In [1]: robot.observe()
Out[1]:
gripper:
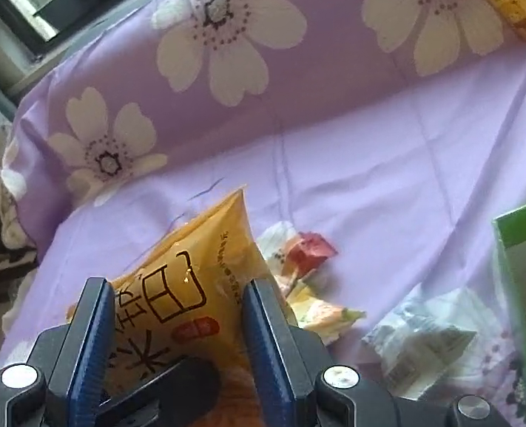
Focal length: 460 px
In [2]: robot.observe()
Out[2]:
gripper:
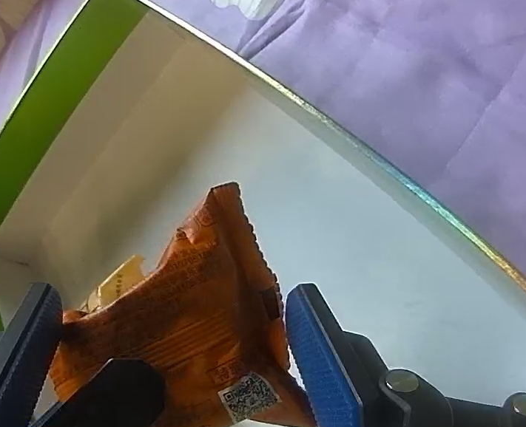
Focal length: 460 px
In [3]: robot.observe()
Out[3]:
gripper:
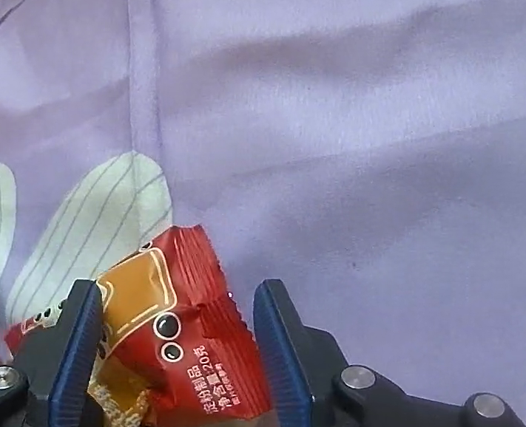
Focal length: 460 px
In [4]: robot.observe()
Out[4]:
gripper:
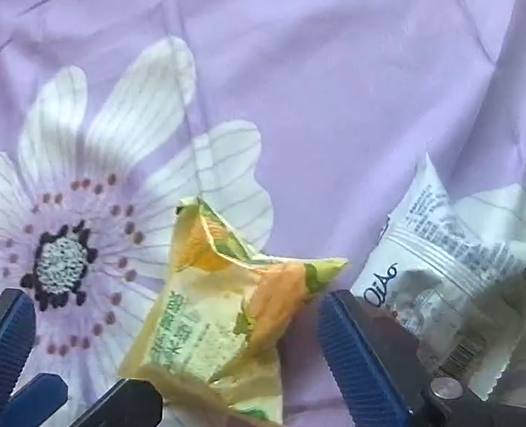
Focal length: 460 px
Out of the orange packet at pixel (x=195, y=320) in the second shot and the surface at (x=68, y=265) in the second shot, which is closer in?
The orange packet at pixel (x=195, y=320) in the second shot
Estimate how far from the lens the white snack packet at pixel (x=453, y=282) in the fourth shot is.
Approx. 13.2 cm
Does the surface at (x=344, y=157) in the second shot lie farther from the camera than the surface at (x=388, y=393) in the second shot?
Yes
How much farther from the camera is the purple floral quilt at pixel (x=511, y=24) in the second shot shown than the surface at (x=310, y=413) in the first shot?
9.2 cm
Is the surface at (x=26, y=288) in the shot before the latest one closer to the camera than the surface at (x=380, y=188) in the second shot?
Yes
